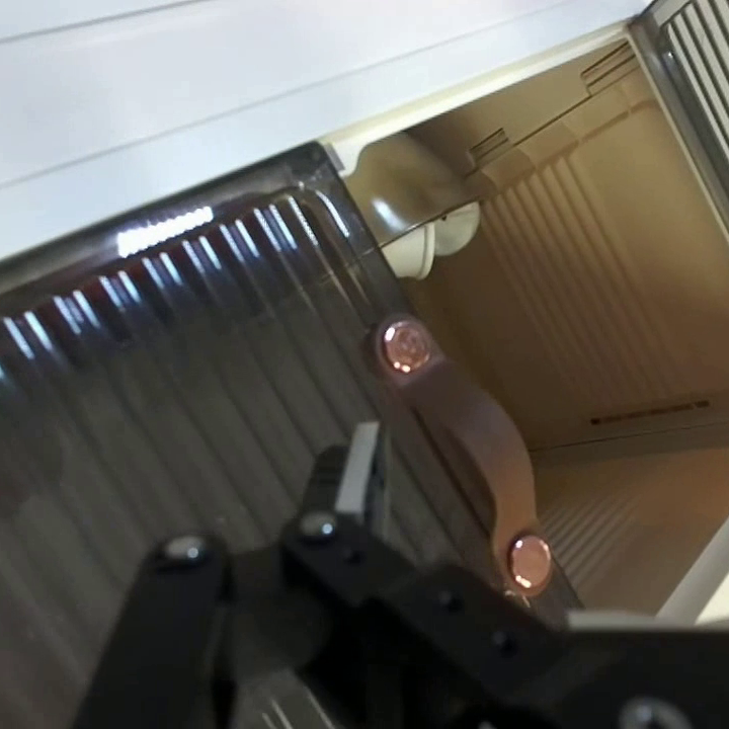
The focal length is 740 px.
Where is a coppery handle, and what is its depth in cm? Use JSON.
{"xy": [464, 418], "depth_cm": 22.0}
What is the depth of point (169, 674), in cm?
8.5
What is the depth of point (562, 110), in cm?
42.1
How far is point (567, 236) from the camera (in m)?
0.47
